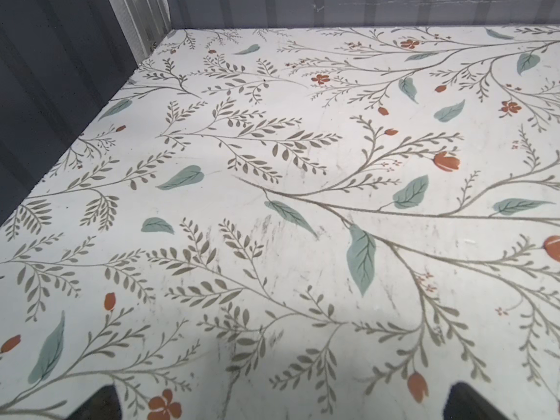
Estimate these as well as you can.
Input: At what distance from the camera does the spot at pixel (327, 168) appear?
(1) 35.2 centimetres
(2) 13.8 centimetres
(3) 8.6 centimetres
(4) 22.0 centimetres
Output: 4
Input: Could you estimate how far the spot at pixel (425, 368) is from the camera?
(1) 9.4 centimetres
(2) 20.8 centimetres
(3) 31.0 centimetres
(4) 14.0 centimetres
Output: 4
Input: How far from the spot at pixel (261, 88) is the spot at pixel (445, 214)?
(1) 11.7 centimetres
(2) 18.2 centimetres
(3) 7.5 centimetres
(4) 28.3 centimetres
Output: 2
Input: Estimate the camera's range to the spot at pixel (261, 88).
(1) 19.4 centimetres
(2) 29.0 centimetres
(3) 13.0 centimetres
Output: 2
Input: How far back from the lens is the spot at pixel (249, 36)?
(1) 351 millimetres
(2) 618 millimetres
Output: 1
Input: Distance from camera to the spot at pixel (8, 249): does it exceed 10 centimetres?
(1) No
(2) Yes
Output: 2
